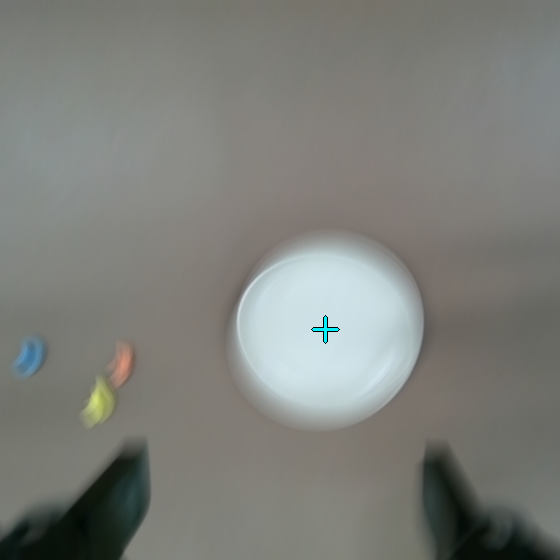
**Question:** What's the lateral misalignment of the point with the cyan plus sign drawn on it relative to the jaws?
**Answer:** Measured sideways from the fingers, the position of the point with the cyan plus sign drawn on it is 0.9 inches right.

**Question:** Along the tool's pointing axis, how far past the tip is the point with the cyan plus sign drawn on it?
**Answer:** The forward offset of the point with the cyan plus sign drawn on it from the gripper's fingertips along the tool axis is 13.9 inches.

